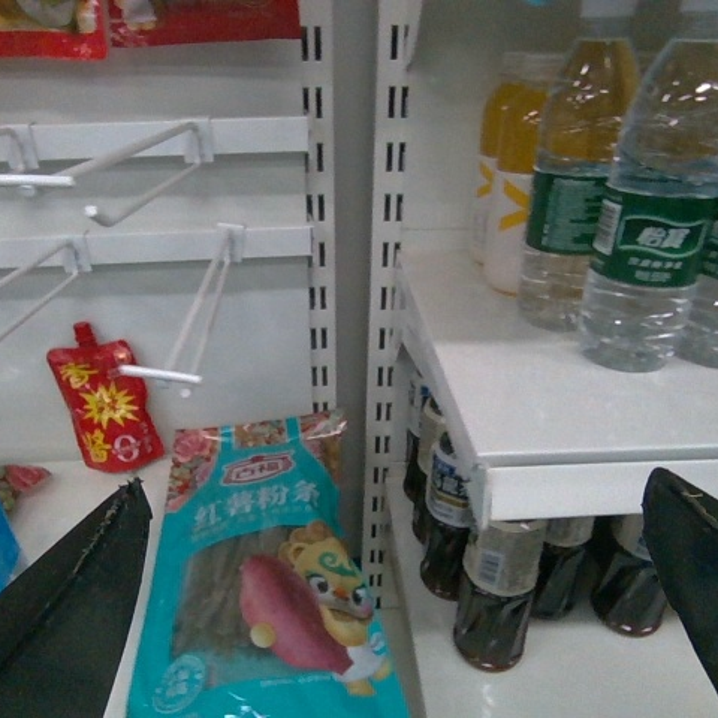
| the teal snack bag near (262,627) distance from fingertips | 404mm |
